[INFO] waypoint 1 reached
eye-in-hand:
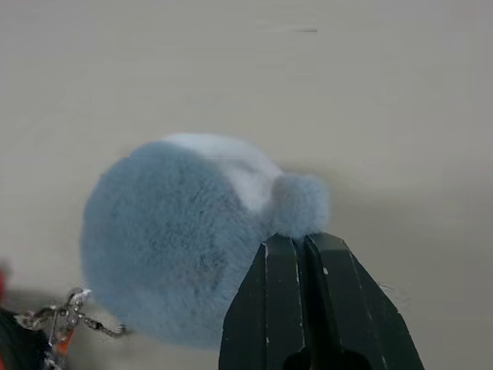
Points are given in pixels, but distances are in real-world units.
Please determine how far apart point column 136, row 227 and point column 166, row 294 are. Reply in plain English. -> The distance separating point column 136, row 227 and point column 166, row 294 is roughly 0.8 inches.
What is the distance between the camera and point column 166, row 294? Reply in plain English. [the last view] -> Relative to the camera, point column 166, row 294 sits at a depth of 4.2 inches.
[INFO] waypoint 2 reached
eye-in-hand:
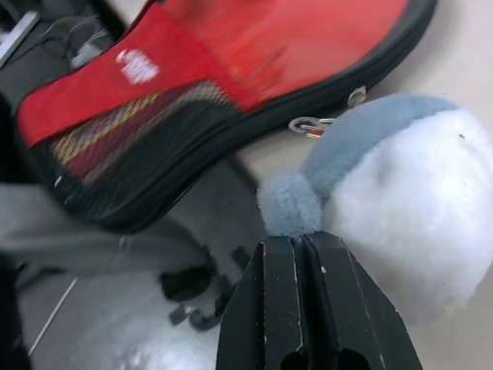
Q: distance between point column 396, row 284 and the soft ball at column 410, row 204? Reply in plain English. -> Taking depth into account, point column 396, row 284 and the soft ball at column 410, row 204 are 0.9 inches apart.
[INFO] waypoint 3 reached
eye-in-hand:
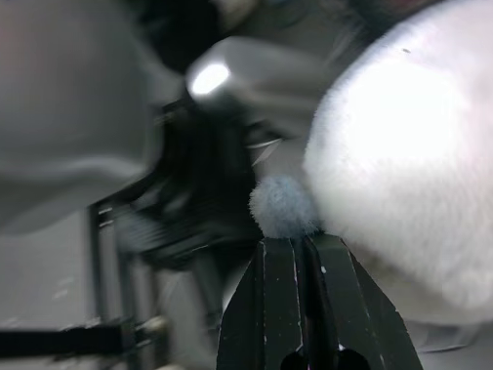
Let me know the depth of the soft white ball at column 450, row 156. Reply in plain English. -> In camera coordinates, the soft white ball at column 450, row 156 has a depth of 3.3 inches.
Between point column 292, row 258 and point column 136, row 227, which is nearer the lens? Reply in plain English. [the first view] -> Of point column 136, row 227 and point column 292, row 258, the one in front from the camera's view is point column 292, row 258.
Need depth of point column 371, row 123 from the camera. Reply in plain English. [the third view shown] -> In camera coordinates, point column 371, row 123 has a depth of 3.8 inches.
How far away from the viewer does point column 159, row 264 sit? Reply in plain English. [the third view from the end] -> From where the picture was taken, point column 159, row 264 is about 4.3 inches away.
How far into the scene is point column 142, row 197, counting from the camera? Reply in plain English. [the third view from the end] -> Point column 142, row 197 sits 4.4 inches from the camera.
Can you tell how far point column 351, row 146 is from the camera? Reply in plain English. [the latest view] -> Point column 351, row 146 appears at a camera distance of 3.7 inches.
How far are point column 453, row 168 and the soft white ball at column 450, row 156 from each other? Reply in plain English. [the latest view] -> The distance of point column 453, row 168 from the soft white ball at column 450, row 156 is about 0.1 inches.
